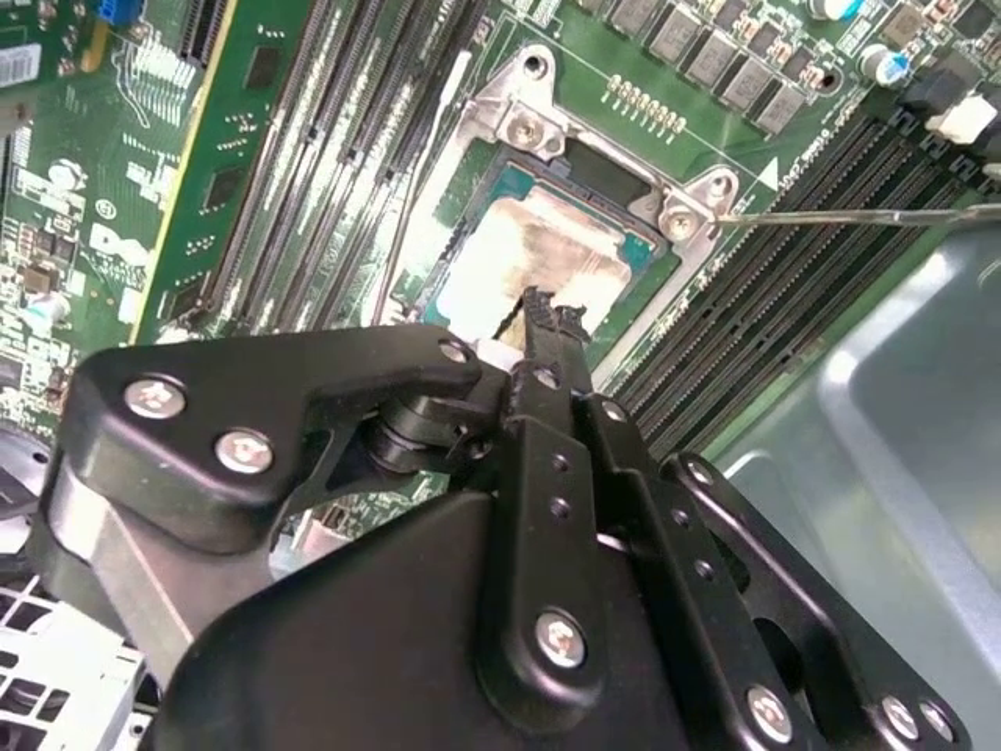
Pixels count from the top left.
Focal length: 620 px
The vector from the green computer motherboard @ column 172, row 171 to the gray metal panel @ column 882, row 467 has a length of 19.9 cm.
